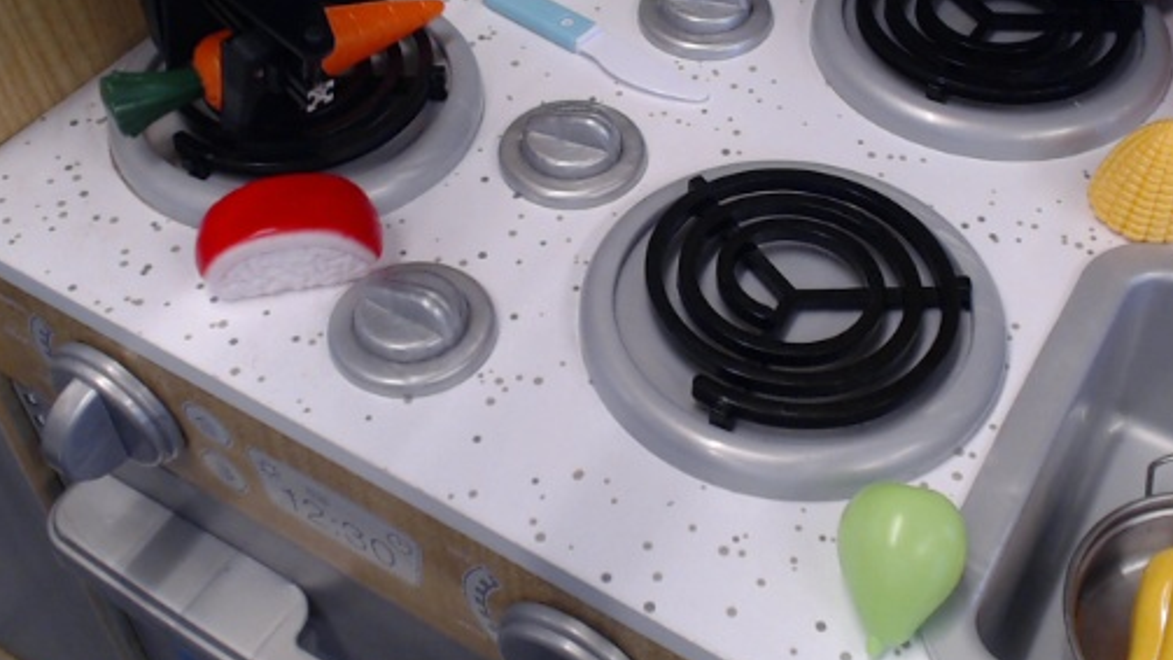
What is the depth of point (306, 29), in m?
0.43
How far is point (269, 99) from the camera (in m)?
0.48
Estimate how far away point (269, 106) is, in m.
0.48
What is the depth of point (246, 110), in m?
0.47
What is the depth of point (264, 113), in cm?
48.6
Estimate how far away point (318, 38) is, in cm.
43.3
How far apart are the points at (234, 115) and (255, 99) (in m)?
0.02
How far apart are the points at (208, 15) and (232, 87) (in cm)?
5.3
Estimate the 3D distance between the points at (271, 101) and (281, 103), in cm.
0.6
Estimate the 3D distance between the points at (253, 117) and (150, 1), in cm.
5.3
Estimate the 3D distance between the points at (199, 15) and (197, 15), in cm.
0.1
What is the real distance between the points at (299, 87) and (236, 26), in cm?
3.3
